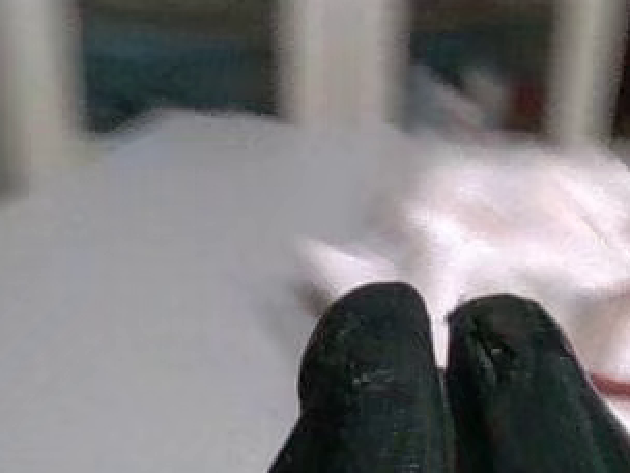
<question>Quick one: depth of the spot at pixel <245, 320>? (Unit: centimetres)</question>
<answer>39.6 cm.</answer>
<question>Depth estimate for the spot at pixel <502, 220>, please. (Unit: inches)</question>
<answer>19.5 in.</answer>
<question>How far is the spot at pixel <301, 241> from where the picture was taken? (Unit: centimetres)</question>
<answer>48.7 cm.</answer>
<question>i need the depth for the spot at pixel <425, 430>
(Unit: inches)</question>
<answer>2.7 in.</answer>
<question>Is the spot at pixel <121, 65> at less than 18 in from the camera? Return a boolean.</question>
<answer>False</answer>
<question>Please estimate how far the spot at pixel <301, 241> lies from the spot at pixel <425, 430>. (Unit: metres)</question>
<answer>0.419 m.</answer>
